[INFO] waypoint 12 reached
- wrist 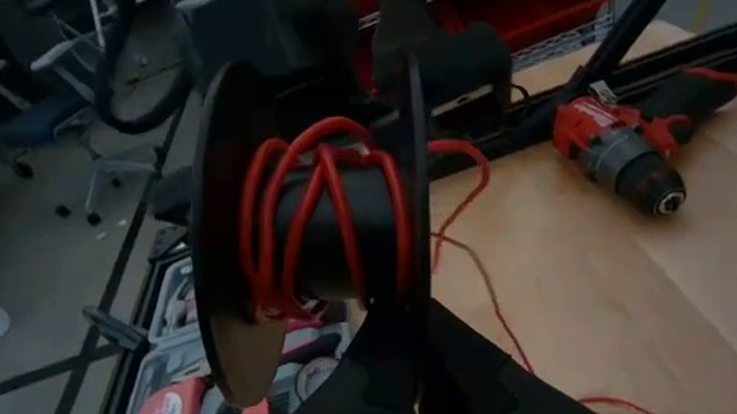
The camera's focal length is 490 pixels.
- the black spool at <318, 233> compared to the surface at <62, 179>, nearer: The black spool at <318, 233>.
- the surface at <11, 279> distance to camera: 2492 mm.
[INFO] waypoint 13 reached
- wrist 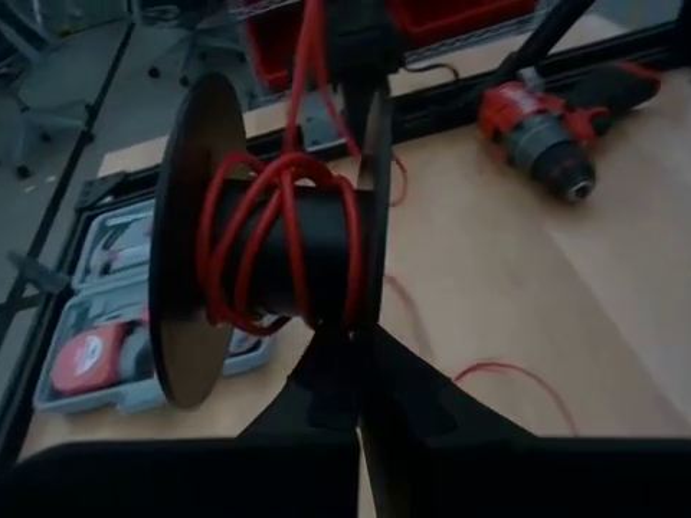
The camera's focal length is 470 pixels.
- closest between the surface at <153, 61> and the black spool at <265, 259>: The black spool at <265, 259>.
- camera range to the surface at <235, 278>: 108 mm.
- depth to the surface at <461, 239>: 434 mm.
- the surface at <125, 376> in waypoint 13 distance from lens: 375 mm.
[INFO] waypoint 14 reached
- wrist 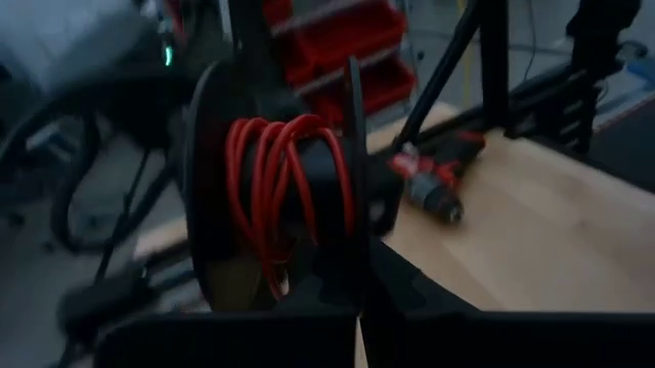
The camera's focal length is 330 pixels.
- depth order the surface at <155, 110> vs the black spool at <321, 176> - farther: The surface at <155, 110>.
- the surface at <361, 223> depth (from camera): 90 mm.
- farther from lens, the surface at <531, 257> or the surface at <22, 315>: The surface at <22, 315>.
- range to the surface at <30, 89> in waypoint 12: 2772 mm.
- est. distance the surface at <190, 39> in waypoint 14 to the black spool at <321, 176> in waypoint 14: 264 mm.
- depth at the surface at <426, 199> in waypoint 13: 482 mm.
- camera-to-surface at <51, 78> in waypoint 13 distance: 3357 mm.
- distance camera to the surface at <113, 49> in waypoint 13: 3523 mm.
